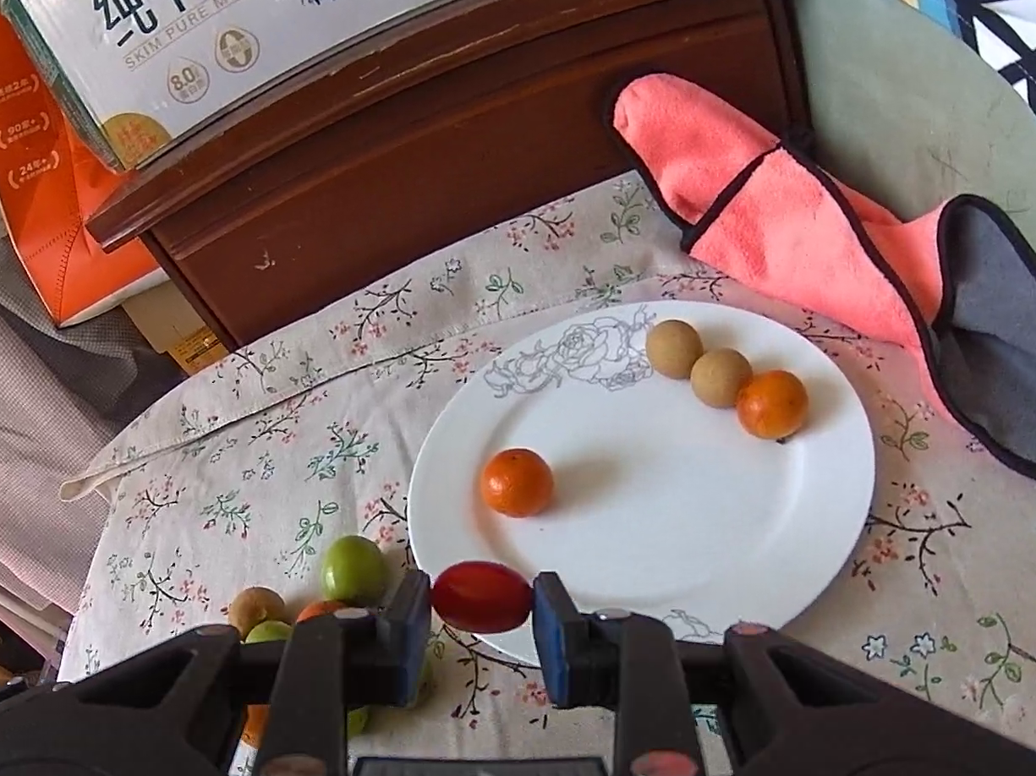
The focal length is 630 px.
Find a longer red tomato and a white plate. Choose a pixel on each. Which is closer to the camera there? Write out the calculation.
Longer red tomato: pixel (483, 595), depth ≈ 13.4 cm
White plate: pixel (698, 530), depth ≈ 23.5 cm
Depths: 13.4 < 23.5
Closer: longer red tomato
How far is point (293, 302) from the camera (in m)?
0.423
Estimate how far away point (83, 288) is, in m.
0.479
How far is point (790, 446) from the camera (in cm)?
24.2
